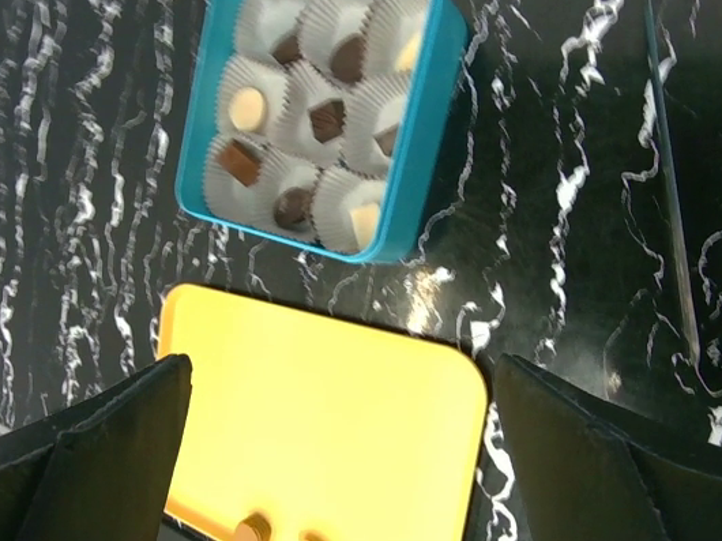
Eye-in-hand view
point (476, 515) depth value	363 mm
depth reading for point (638, 45)	321 mm
extra camera distance point (18, 395) compared to point (273, 350)	186 mm
point (560, 56) distance from lens	342 mm
